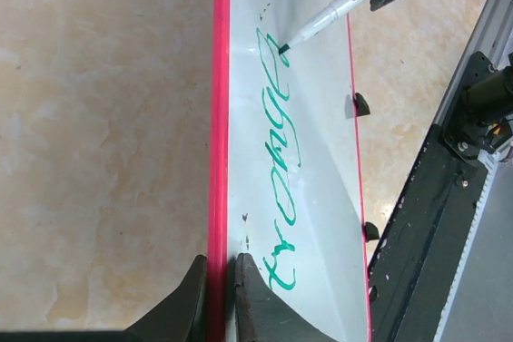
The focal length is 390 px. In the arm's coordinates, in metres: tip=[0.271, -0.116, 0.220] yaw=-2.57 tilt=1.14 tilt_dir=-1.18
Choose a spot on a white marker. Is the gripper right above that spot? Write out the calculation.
White marker: at (322, 18)
Going straight down, the gripper lands at: (223, 264)
Error right in the image ≈ 0.060 m
Error up in the image ≈ 0.135 m
Image right, in the arm's axes = (cos(yaw), sin(yaw)) = (cos(-2.57), sin(-2.57)) = (-0.841, -0.541)
Image up, in the arm's axes = (-sin(yaw), cos(yaw)) = (0.541, -0.841)
Move = error right × image right + error up × image up = 0.060 × (-0.841, -0.541) + 0.135 × (0.541, -0.841) = (0.023, -0.146) m
Goal = tip + move = (0.271, -0.116) + (0.023, -0.146) = (0.294, -0.262) m
Length of the move = √(0.023² + (-0.146)²) = 0.148 m
Lined up (within 0.02 m)? 0.148 ≥ 0.02, so no
